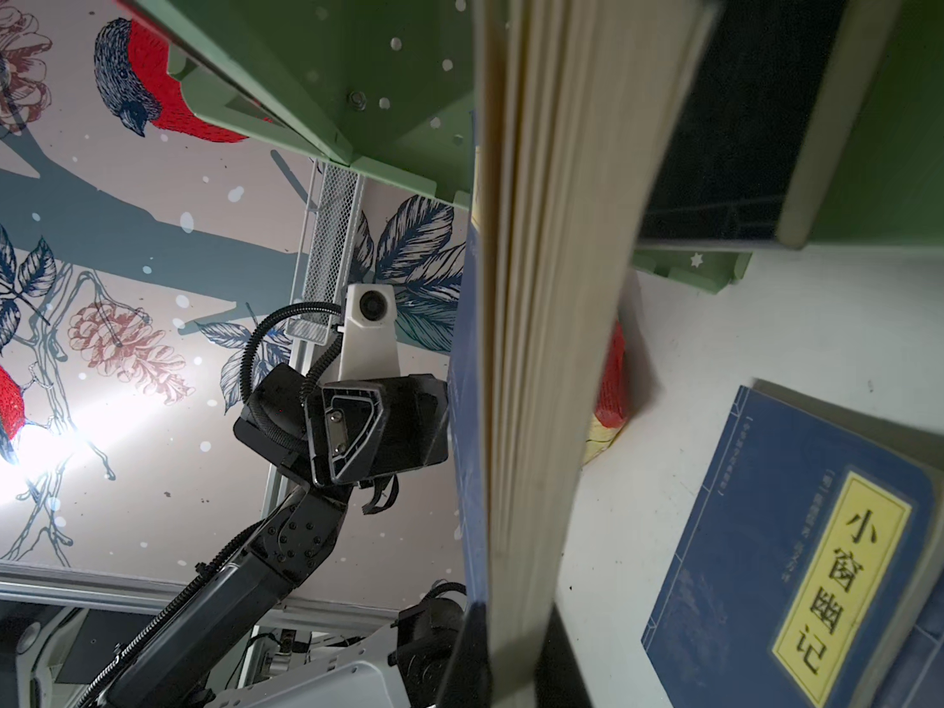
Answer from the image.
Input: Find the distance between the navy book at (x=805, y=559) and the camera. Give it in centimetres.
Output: The z-distance from the camera to the navy book at (x=805, y=559) is 20.4 centimetres.
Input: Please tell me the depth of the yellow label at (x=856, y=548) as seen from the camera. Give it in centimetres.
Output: In camera coordinates, the yellow label at (x=856, y=548) has a depth of 18.1 centimetres.
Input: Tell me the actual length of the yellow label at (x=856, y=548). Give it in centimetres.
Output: The real-world length of the yellow label at (x=856, y=548) comes to approximately 9.1 centimetres.
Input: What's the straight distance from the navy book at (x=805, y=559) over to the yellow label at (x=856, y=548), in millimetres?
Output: Between the navy book at (x=805, y=559) and the yellow label at (x=856, y=548), the distance is 27 millimetres.
